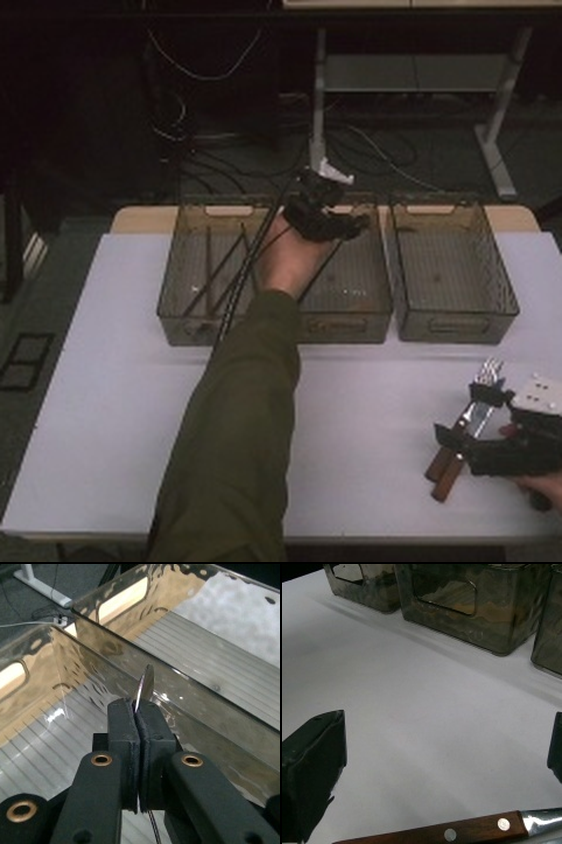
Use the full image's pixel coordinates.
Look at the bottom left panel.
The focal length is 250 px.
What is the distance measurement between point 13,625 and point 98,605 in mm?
1254

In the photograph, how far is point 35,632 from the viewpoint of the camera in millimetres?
193

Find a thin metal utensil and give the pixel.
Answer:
(145, 685)

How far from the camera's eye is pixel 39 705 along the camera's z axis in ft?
0.77

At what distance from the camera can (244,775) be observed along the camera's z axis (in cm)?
16.7

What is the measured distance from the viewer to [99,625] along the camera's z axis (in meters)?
0.20

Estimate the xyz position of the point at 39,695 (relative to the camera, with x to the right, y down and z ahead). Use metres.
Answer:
(-0.097, -0.008, 0.234)

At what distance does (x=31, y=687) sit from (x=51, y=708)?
0.03 metres

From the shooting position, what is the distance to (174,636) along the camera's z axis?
0.31 meters

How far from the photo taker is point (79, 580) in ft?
5.02

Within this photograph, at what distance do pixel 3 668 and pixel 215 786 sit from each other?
18.2cm

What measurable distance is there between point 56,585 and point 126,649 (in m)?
1.53

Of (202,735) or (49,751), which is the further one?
(49,751)

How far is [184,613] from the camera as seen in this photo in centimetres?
33.0

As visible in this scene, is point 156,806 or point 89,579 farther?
point 89,579

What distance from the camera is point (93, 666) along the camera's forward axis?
7.78 inches

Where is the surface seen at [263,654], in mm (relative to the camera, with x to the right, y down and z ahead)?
(135, -55, 299)

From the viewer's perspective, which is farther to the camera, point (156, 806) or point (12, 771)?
point (12, 771)
